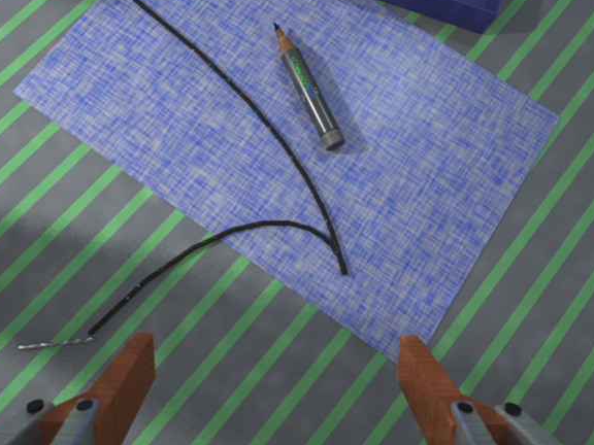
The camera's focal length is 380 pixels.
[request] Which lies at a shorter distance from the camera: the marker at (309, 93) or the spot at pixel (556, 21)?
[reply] the marker at (309, 93)
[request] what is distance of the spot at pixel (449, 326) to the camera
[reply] 28.0 cm
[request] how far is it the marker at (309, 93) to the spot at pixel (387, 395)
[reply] 22.5 cm
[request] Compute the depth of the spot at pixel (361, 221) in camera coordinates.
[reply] 28.8 cm
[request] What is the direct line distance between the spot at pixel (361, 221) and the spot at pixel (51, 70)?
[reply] 27.0 cm
